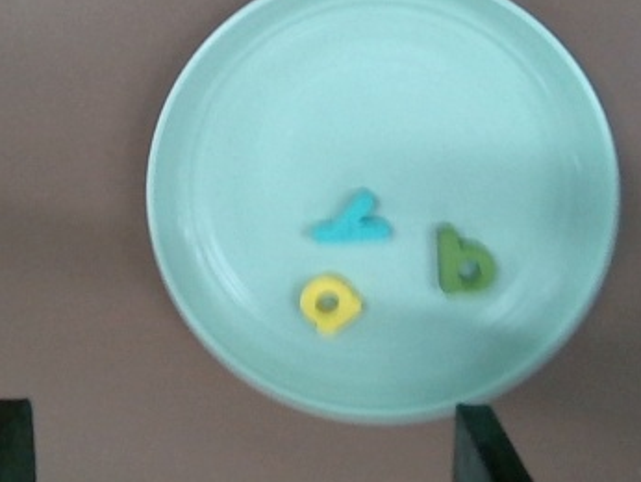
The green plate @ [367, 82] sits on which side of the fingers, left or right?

Right

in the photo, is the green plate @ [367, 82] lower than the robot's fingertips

No

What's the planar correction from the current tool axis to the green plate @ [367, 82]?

4 cm right; 8 cm up

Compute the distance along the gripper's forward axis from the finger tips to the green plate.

Around 16 cm

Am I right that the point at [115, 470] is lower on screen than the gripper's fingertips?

Yes

